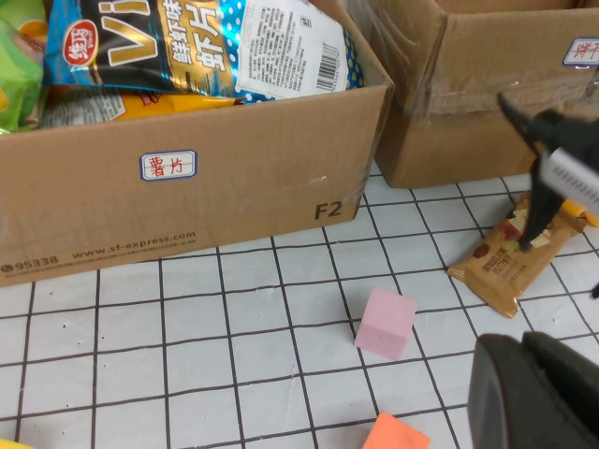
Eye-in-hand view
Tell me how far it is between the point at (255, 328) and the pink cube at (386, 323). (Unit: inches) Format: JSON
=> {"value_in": 3.9}
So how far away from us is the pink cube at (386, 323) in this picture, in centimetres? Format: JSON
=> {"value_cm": 40.1}
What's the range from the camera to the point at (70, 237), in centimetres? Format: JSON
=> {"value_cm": 40.9}
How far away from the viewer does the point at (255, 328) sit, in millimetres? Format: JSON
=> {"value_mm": 428}
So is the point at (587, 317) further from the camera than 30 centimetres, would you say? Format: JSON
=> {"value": true}
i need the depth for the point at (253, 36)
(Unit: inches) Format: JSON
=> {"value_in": 15.1}
